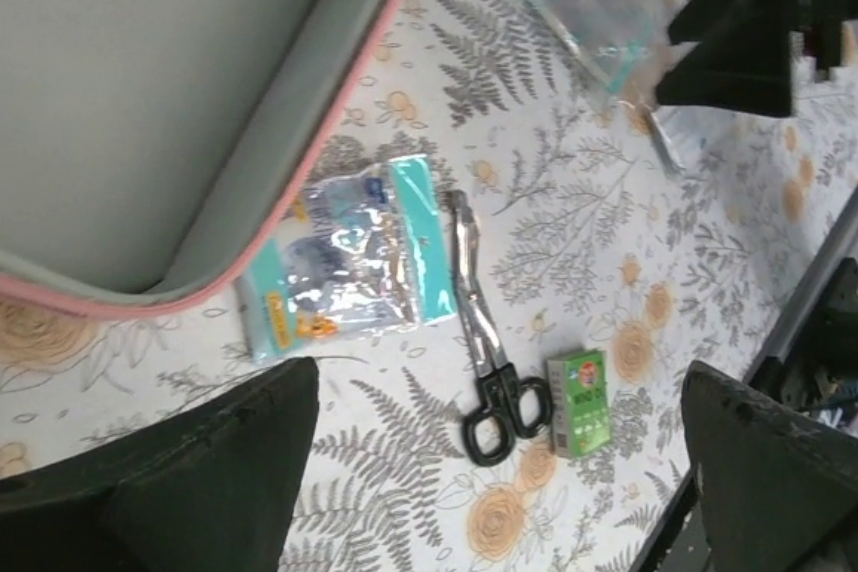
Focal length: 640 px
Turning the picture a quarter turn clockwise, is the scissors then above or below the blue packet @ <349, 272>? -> Below.
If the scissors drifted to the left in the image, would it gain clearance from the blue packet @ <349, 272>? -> No.
